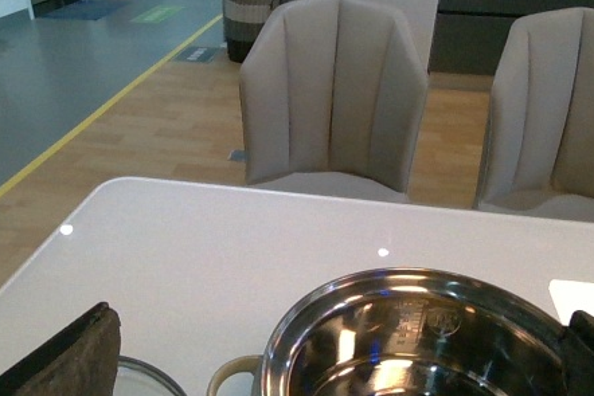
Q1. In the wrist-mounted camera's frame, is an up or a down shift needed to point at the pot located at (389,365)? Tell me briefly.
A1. Move down in the image.

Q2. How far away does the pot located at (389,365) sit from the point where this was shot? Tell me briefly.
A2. The depth is 45.3 cm.

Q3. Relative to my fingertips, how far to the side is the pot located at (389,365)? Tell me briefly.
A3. Around 7.7 cm to the right.

